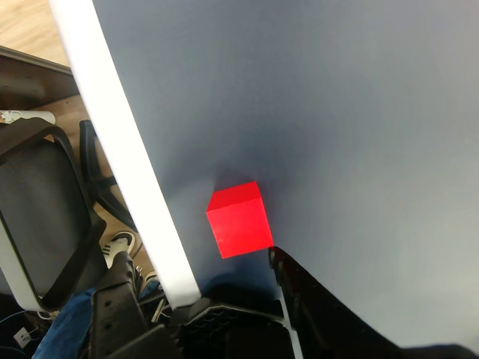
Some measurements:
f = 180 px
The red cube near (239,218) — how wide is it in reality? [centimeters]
It measures about 4 cm.
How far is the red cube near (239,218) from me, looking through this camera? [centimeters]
11 cm or so.
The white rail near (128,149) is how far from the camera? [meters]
0.14 m.
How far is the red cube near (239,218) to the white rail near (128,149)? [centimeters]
I'd say 10 cm.
